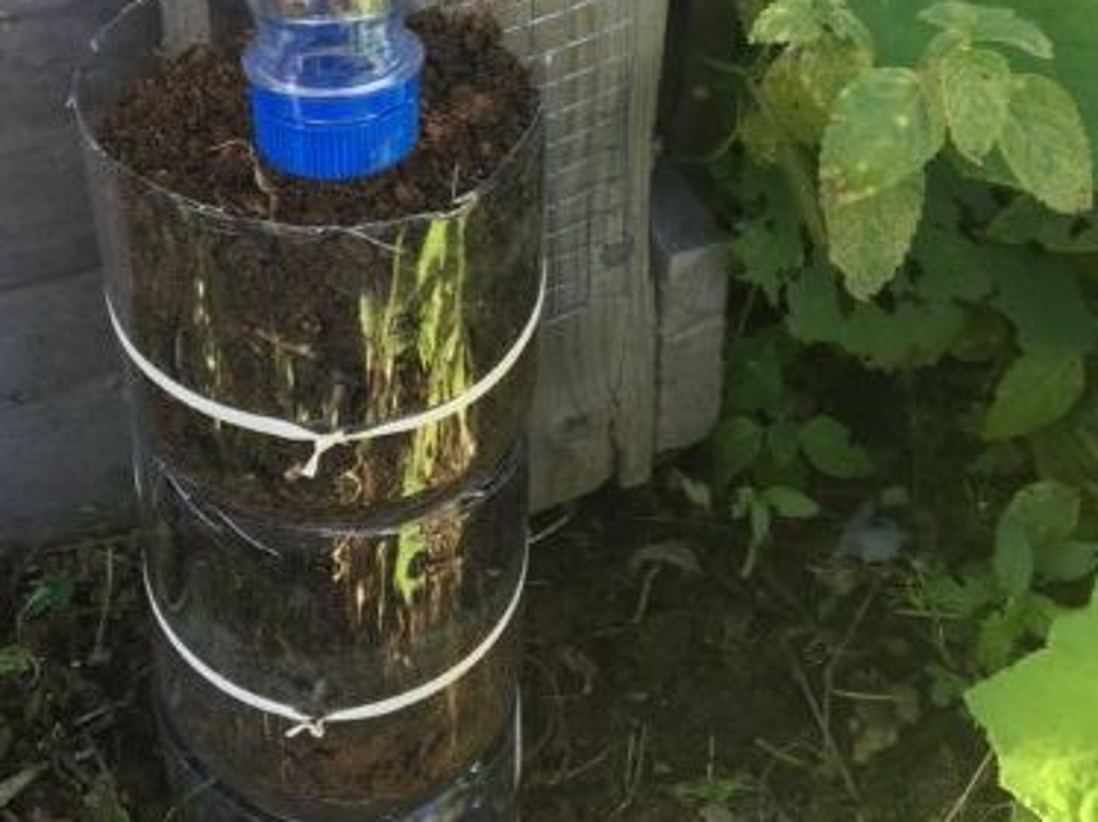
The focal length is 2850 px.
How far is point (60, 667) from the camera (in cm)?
72.5
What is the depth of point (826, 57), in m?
0.627
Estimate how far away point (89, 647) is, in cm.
73.1
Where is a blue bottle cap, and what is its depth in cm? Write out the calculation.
Pixel: (336, 127)
Edges: (253, 133), (418, 121)
Size in pixels = √((418 - 253)² + (133 - 121)²) = 165 px
Physical size ≈ 3.1 cm
Distance from the camera = focal length · physical size / size in pixels = 2850 · 3.1 / 165 = 53.5 cm
